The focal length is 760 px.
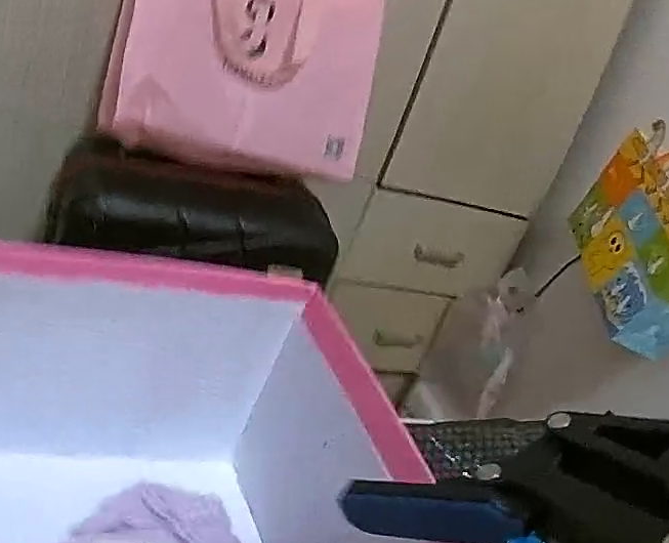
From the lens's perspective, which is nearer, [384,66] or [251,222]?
[251,222]

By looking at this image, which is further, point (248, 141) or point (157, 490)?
point (248, 141)

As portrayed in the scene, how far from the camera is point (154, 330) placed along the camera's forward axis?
0.299 m

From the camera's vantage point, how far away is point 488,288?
56.14 inches

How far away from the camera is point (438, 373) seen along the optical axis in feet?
4.783

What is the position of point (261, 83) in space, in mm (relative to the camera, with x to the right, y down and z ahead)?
(-81, -230, 914)

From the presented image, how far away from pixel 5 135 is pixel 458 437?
2.512 feet

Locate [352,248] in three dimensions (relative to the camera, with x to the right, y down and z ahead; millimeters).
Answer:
(31, -39, 1283)

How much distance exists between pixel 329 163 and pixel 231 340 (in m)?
0.675

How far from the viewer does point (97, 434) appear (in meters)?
0.320

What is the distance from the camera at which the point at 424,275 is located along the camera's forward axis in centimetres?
137.8

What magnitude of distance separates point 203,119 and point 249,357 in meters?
0.619

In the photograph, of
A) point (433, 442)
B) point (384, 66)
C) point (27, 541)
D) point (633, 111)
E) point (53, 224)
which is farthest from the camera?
point (633, 111)

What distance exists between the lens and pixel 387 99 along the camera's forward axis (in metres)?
1.140

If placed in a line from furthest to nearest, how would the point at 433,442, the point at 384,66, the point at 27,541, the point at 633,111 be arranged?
the point at 633,111
the point at 384,66
the point at 433,442
the point at 27,541

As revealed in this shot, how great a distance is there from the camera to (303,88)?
36.85 inches

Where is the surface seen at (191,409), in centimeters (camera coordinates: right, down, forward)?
(-6.3, 6.1, 33.1)

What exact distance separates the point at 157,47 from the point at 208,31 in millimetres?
66

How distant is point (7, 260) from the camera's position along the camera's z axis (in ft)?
0.845

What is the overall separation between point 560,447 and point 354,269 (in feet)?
3.624

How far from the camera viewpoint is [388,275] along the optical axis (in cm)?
134.6

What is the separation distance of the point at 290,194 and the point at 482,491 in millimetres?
815

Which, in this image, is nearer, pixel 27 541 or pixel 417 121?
pixel 27 541
